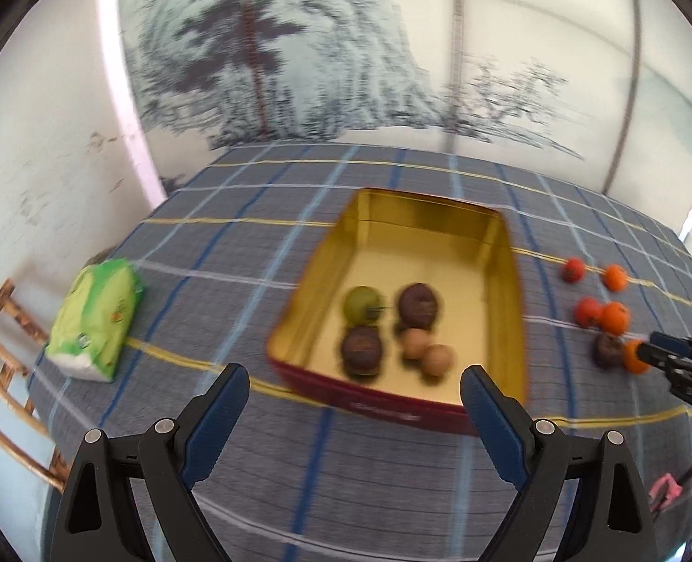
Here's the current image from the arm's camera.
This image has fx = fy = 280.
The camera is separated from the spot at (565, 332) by 223 mm.
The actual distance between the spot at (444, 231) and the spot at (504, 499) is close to 293 mm.
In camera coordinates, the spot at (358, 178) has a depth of 454 mm.
